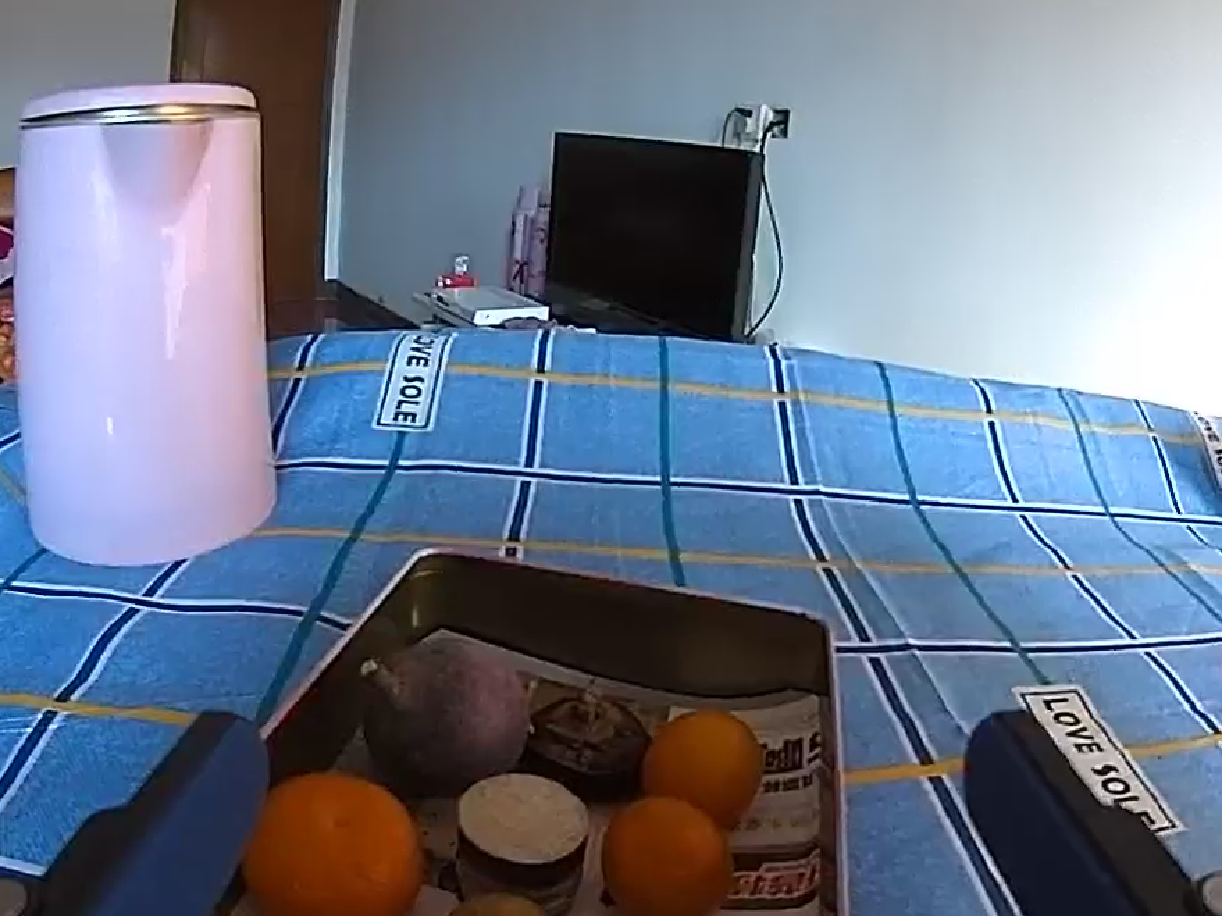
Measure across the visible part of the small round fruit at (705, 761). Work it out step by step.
True size ≈ 3.5 cm
Opposite edges: (652, 737), (760, 786)
Size in the image = √((760 - 652)² + (786 - 737)²) = 119 px
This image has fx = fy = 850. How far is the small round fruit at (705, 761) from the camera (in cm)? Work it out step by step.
Depth = focal length · true size / size in the image = 850 · 3.5 / 119 = 25.0 cm
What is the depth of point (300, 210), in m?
4.155
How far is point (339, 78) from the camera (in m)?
3.989
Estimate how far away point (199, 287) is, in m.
0.337
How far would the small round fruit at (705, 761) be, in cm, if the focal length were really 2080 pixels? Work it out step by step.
Depth = focal length · true size / size in the image = 2080 · 3.5 / 119 = 61.2 cm
